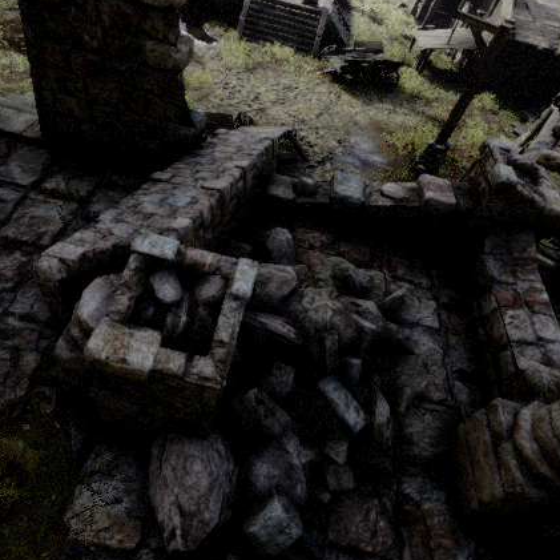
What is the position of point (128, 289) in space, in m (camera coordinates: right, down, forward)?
(-1.55, 0.08, 4.27)

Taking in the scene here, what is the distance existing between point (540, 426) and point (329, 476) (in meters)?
2.35

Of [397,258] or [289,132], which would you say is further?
[289,132]

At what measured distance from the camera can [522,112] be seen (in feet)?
62.4

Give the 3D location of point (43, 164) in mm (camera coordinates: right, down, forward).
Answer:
(-4646, -2278, 7826)

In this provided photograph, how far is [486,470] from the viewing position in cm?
533

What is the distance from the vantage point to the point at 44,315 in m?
5.91

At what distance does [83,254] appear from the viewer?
4.93m

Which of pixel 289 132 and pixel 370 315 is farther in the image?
pixel 289 132

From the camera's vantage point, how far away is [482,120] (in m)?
18.3

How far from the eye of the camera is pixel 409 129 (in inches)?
596

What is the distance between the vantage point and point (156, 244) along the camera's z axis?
14.6 ft

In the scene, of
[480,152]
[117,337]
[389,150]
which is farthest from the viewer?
[389,150]

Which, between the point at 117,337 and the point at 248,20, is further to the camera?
the point at 248,20

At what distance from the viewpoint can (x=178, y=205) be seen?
6.00m

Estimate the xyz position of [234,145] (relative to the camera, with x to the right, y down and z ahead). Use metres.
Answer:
(-0.91, -2.69, 8.13)

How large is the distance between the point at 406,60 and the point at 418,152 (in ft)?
30.1

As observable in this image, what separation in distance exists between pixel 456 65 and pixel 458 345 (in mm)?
20443

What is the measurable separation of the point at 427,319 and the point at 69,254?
5.77m

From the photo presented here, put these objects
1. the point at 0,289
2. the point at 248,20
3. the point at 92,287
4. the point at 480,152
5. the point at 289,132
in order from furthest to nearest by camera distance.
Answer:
the point at 248,20, the point at 289,132, the point at 480,152, the point at 0,289, the point at 92,287

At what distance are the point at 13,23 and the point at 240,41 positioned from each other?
9.29 metres

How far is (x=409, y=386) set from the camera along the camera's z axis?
669 cm

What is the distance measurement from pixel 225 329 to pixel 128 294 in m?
1.05
